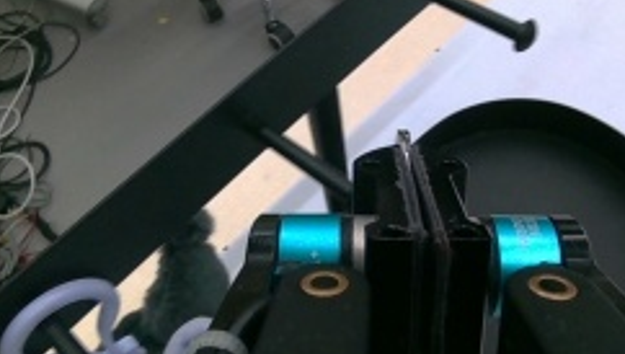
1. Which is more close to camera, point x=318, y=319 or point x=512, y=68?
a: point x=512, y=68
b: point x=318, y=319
b
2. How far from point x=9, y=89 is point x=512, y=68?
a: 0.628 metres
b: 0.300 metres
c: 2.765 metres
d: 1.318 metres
d
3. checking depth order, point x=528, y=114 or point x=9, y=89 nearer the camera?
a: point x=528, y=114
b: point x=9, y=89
a
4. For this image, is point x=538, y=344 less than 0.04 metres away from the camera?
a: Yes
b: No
b
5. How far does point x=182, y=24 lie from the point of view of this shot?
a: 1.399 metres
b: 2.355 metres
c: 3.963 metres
a
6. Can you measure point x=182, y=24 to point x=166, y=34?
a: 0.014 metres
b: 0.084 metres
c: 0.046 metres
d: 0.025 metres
c
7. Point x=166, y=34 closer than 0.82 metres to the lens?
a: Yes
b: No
b
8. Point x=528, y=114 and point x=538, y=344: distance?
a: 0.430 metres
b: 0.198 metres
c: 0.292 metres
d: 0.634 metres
c
